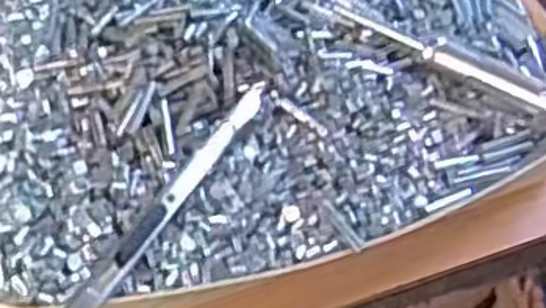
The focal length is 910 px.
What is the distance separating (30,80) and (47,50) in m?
0.020

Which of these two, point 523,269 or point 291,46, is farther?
point 523,269

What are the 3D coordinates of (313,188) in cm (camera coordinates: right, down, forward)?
(1.9, 1.6, 42.6)

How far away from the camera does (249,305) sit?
0.440 meters

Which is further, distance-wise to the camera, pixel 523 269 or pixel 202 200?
pixel 523 269

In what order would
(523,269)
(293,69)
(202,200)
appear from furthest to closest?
(523,269), (293,69), (202,200)

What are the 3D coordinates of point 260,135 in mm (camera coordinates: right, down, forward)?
(-6, -9, 440)

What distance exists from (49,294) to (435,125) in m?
0.206

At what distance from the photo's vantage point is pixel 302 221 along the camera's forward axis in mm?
414

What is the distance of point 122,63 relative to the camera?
43.4 centimetres

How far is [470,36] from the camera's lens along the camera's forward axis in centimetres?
50.4

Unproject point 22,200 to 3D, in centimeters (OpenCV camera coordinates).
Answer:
(-10.8, 2.0, 39.5)

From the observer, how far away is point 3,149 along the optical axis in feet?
1.359

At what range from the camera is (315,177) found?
0.431m

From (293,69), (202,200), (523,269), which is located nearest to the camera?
(202,200)

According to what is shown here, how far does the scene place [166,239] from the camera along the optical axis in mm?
391

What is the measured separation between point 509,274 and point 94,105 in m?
0.556

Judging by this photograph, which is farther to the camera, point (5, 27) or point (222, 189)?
point (5, 27)

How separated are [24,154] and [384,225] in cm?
16.6

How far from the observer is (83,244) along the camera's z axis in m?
0.387

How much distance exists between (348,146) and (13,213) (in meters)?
0.161

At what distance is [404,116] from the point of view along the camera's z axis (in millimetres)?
462

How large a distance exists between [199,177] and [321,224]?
5.9 centimetres
